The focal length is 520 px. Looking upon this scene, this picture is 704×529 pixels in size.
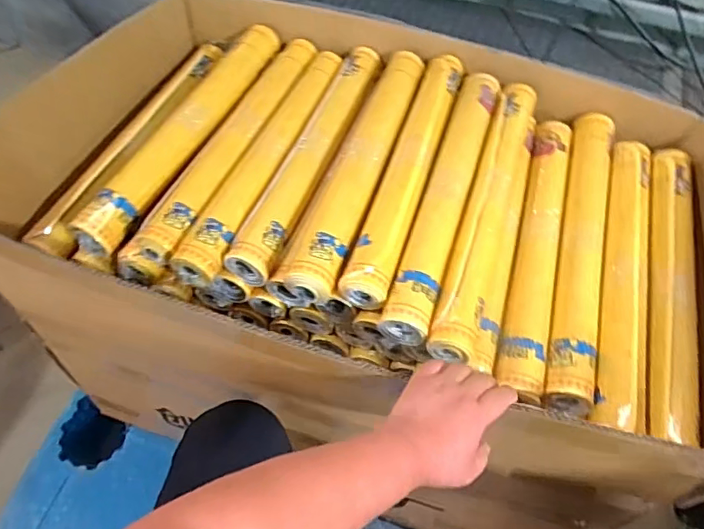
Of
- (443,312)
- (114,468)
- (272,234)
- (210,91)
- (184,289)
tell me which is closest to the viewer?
(443,312)

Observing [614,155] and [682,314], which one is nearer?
[682,314]

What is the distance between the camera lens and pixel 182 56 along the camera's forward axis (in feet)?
3.217

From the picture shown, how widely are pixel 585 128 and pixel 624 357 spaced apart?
0.405 metres

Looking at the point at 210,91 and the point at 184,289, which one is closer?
the point at 184,289

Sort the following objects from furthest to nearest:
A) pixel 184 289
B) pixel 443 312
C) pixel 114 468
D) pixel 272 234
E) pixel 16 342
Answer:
pixel 16 342 → pixel 114 468 → pixel 184 289 → pixel 272 234 → pixel 443 312

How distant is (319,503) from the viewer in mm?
354

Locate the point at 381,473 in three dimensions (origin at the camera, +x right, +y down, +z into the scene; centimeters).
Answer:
(2.3, 16.0, 39.6)

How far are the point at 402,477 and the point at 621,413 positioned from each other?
0.330 meters

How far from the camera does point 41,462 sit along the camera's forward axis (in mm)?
992

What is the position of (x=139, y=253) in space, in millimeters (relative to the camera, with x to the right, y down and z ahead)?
(-285, -15, 694)

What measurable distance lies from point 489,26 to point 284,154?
34.75 inches

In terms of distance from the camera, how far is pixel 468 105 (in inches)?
32.21

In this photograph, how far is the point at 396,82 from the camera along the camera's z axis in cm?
86.0

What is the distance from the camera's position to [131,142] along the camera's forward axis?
0.814 m

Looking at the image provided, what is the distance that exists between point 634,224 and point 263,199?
529 millimetres

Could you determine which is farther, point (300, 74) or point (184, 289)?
point (300, 74)

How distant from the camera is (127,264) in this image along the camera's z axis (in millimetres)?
730

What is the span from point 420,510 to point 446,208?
1.836 feet

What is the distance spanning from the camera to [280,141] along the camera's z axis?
0.802 metres

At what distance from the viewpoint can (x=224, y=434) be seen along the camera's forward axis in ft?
1.995

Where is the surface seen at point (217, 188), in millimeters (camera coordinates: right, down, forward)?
(-191, -107, 733)

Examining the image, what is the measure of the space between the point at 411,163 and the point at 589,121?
0.340 metres
